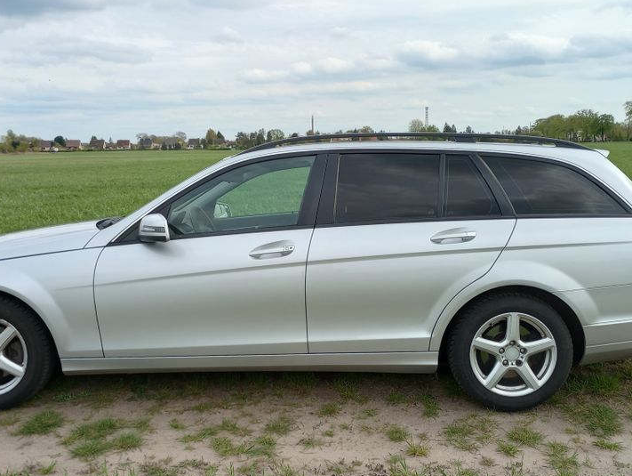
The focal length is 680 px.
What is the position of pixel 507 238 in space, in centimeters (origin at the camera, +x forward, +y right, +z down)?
(421, 117, 0)

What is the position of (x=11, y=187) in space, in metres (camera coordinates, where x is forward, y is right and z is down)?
(30.27, -13.57, -2.25)

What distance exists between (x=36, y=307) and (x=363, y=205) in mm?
2156

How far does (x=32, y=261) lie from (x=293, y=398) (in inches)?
75.7

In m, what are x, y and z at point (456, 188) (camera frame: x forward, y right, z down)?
(4.40, 0.90, -0.32)

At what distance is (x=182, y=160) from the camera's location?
208 feet

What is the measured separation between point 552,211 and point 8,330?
11.6 ft

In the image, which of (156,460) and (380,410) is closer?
(156,460)

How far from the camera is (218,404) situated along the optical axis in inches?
175

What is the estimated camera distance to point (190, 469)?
11.5 feet

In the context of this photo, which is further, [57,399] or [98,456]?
[57,399]

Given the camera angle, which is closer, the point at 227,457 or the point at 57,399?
the point at 227,457

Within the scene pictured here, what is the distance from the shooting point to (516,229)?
425 centimetres

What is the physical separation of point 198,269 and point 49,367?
1.18m

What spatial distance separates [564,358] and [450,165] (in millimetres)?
1401

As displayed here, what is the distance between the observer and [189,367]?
14.3 ft

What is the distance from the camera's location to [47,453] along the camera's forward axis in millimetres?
3750

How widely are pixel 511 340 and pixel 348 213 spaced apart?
1281 millimetres

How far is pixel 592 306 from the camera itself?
4.16 meters

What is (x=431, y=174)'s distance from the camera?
4443mm

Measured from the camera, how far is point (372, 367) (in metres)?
4.30
